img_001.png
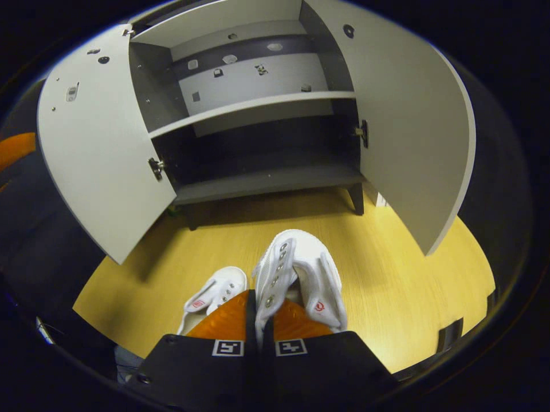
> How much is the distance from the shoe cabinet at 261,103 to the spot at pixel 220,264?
392 millimetres
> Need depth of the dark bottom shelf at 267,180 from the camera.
430 millimetres
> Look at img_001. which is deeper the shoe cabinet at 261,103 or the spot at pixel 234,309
The shoe cabinet at 261,103
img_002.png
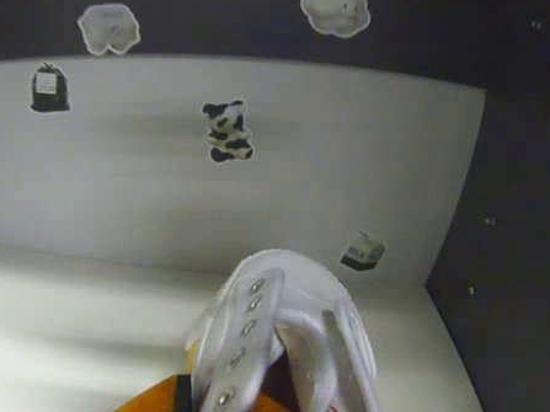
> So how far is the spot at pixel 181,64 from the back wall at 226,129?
65 millimetres
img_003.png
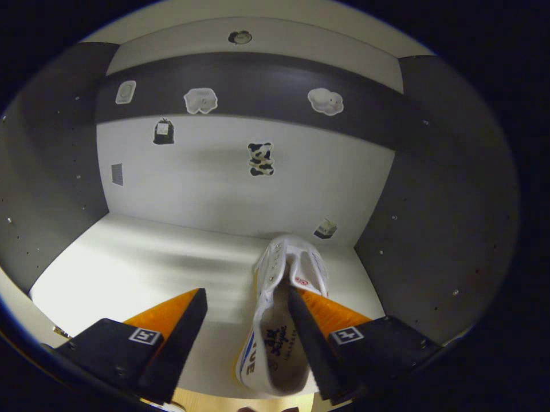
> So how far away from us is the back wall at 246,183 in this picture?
256 millimetres
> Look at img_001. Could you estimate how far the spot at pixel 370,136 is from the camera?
288 millimetres
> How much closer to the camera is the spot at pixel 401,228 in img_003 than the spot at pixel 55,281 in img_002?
86 millimetres
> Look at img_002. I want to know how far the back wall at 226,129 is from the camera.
288 millimetres
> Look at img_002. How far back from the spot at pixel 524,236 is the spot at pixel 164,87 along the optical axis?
47 millimetres
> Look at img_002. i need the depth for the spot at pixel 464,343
273 millimetres
